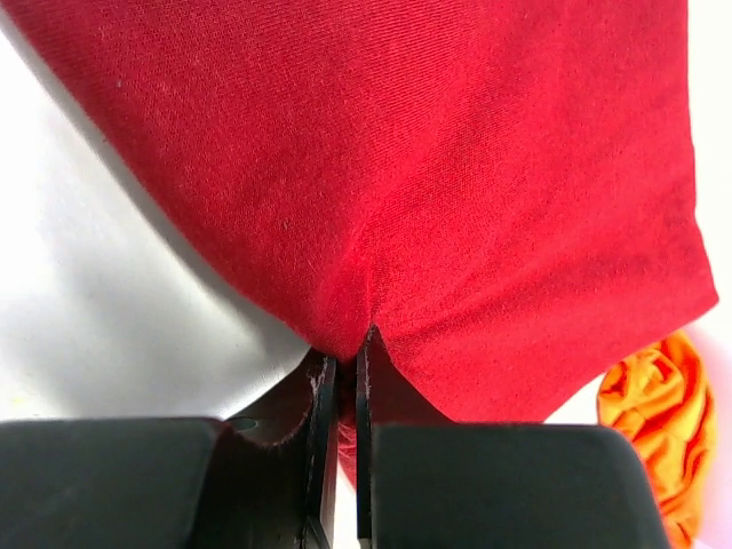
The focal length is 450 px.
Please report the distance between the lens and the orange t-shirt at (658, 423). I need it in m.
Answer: 0.443 m
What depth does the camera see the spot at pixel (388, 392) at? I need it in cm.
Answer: 8.9 cm
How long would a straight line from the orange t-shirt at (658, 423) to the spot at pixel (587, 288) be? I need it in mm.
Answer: 341 mm
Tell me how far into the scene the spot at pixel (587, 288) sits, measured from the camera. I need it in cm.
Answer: 19.8 cm
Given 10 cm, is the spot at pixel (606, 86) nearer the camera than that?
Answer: no
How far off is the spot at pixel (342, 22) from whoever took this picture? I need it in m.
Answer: 0.117 m
